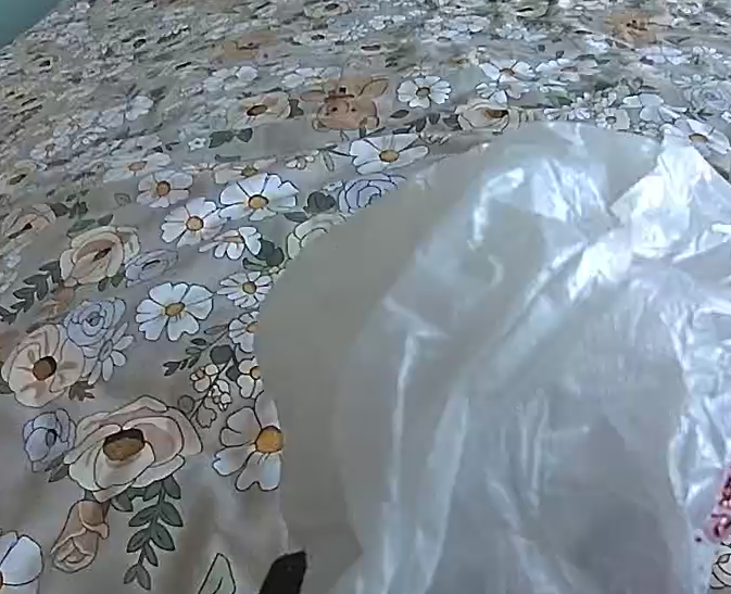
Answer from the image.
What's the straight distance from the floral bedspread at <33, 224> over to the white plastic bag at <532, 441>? About 28.6 inches.
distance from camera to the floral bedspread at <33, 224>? About 26.5 inches.
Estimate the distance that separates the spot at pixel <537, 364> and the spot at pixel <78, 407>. About 17.8 inches.
